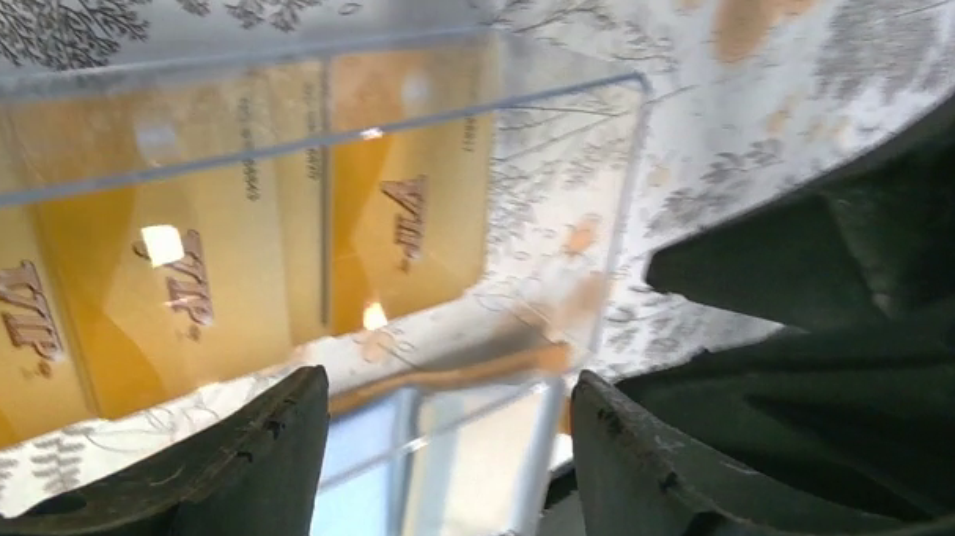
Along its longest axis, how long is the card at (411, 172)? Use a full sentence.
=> The actual length of the card at (411, 172) is close to 8.4cm.
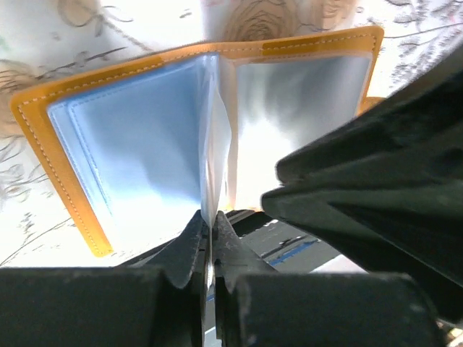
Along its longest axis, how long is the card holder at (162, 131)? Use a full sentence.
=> The actual length of the card holder at (162, 131) is close to 16.6cm.
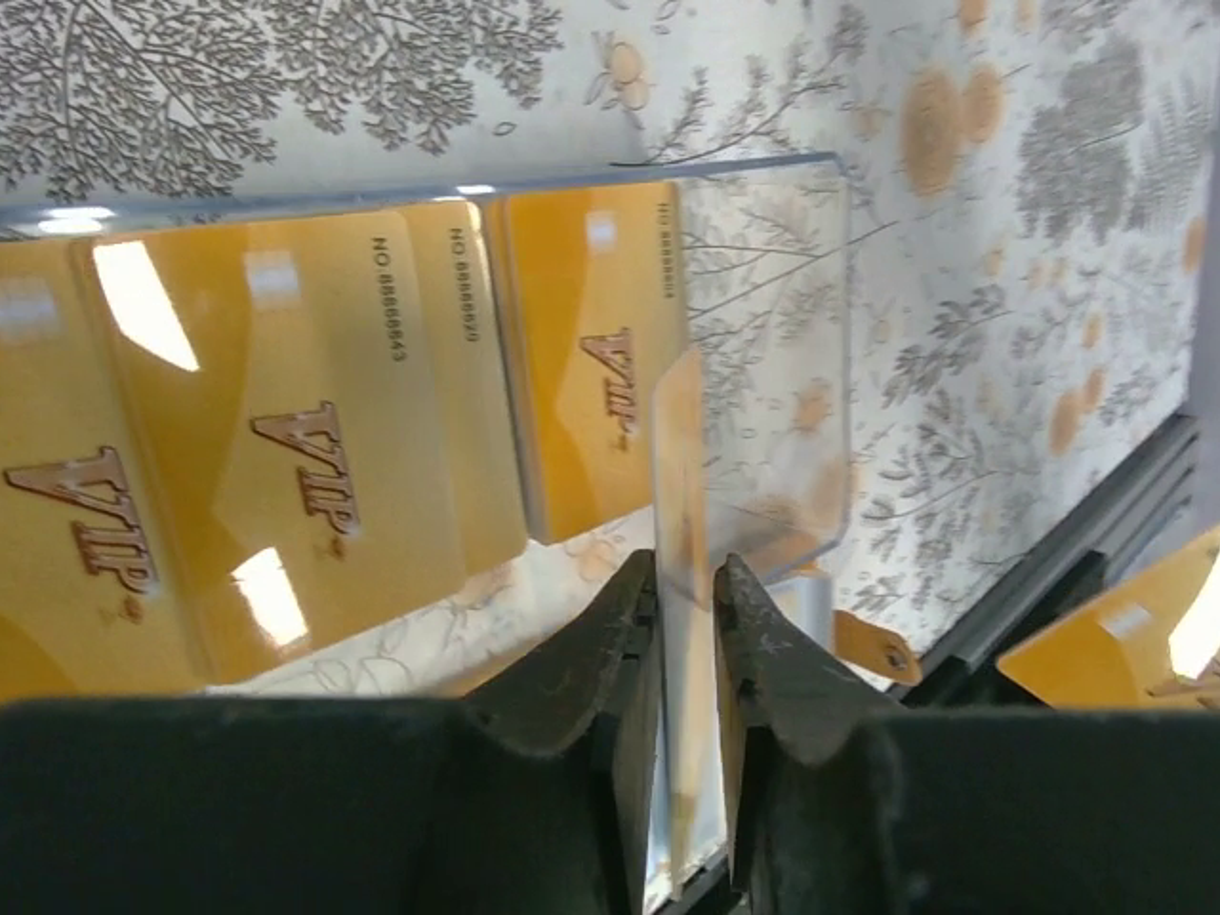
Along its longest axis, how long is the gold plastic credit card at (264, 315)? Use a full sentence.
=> The actual length of the gold plastic credit card at (264, 315) is close to 8.3cm.
